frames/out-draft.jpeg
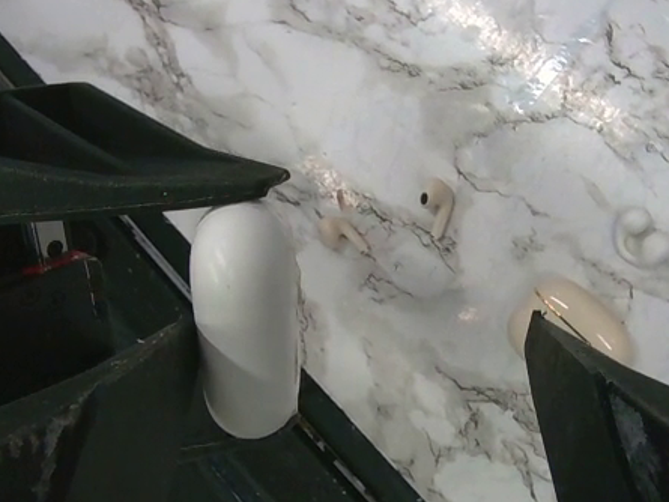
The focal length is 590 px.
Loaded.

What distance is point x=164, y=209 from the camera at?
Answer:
14.3 centimetres
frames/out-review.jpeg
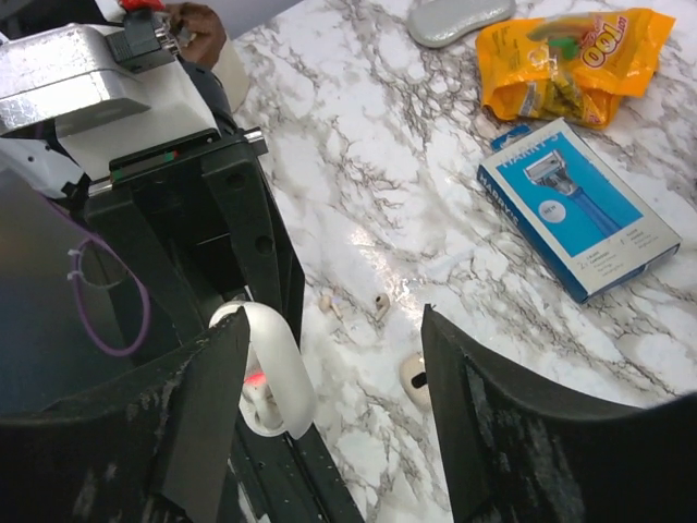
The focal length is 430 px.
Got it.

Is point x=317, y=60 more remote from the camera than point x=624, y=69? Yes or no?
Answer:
yes
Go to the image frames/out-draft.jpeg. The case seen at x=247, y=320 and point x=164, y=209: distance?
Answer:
3.3 centimetres
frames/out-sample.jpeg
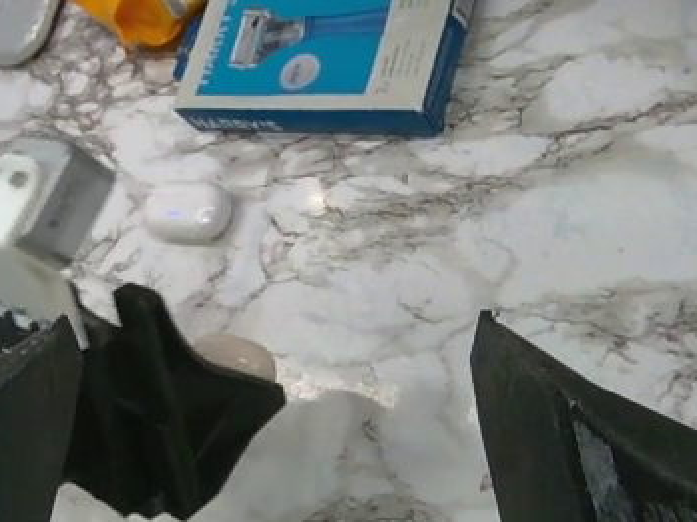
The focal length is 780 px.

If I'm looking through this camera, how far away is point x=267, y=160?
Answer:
52.9 centimetres
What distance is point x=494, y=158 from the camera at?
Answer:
45.8 centimetres
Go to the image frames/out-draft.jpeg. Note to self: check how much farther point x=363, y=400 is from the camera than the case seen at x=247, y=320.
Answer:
19.3 centimetres
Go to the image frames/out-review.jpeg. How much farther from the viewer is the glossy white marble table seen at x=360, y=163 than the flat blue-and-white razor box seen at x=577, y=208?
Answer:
10.3 centimetres
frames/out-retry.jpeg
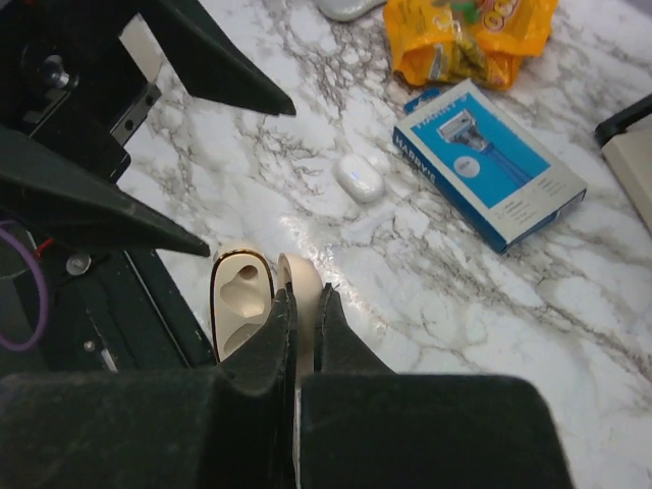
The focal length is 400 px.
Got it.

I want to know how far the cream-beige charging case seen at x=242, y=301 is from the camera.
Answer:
14.5 centimetres
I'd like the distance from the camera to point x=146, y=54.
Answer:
55.7 centimetres
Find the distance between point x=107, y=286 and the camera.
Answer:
46.0 centimetres
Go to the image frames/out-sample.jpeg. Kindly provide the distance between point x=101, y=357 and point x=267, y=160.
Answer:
26.9 centimetres
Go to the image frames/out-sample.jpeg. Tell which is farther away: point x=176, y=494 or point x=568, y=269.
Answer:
point x=568, y=269
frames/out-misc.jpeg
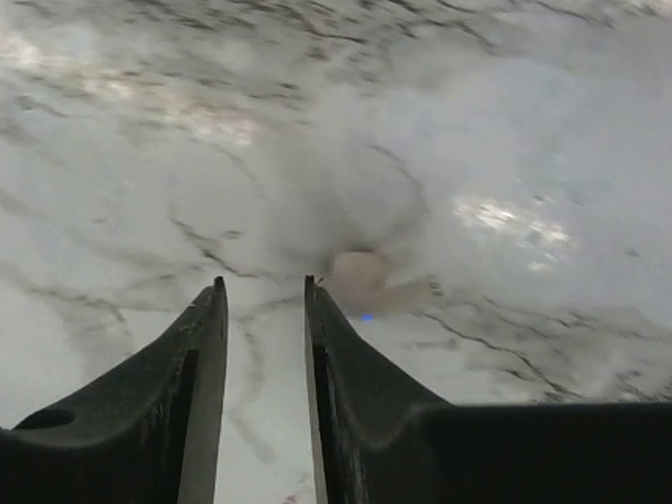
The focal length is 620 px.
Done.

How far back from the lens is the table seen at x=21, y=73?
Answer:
15.7 centimetres
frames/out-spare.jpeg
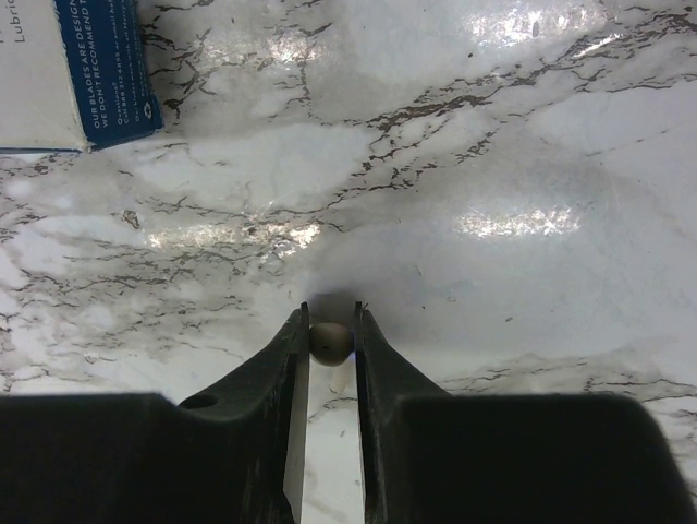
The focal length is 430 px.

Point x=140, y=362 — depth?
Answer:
17.3 centimetres
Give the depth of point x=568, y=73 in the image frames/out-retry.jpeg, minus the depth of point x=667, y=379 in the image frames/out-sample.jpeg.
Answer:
13.5 centimetres
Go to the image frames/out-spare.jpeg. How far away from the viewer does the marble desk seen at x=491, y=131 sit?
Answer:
12.2 centimetres
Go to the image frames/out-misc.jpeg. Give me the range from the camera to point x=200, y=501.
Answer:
10.9 centimetres
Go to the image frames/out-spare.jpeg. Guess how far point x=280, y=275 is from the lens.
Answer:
14.9 centimetres
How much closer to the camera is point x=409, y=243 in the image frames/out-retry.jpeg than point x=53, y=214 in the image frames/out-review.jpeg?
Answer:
16.8 centimetres
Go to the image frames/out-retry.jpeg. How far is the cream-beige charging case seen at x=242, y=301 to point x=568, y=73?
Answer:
56.0 centimetres
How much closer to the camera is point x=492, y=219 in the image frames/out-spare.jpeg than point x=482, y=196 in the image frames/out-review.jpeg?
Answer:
38.0 centimetres
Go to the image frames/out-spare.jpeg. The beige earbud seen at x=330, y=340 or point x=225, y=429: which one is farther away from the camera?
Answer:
the beige earbud seen at x=330, y=340
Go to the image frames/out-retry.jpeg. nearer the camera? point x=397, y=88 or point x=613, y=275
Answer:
point x=613, y=275
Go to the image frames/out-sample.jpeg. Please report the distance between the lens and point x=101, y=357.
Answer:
28.4 centimetres
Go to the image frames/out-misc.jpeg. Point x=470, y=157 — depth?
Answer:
15.6 centimetres
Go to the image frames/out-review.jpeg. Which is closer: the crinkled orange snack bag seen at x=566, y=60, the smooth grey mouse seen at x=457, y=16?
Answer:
the crinkled orange snack bag
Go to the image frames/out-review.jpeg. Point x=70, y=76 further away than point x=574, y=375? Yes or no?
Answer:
no
